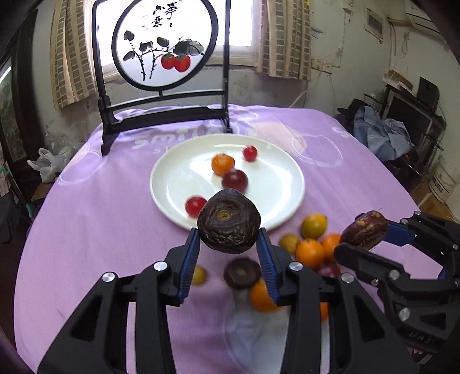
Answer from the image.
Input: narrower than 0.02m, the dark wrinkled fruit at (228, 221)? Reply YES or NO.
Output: NO.
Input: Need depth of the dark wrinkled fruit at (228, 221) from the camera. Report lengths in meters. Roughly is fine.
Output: 0.11m.
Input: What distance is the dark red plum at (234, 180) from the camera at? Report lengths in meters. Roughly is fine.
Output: 0.26m.
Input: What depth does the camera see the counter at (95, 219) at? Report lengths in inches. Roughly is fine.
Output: 9in.
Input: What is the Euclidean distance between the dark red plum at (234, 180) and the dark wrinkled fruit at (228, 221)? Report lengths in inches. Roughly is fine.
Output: 6in.
